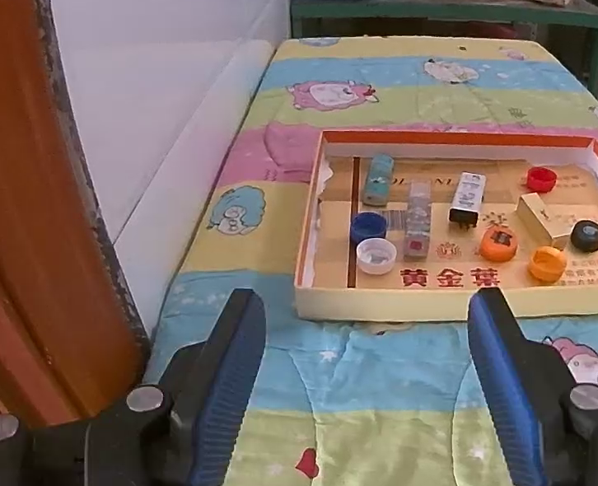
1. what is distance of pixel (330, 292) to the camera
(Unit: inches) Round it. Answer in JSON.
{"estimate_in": 13}
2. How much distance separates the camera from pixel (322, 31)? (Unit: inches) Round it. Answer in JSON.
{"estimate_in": 47}
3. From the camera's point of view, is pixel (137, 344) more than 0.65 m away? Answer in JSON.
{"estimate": false}
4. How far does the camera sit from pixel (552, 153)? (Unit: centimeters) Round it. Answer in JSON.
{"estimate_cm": 49}
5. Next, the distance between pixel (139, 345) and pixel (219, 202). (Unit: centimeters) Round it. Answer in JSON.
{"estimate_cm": 18}
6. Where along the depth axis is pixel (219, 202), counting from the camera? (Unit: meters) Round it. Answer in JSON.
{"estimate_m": 0.48}
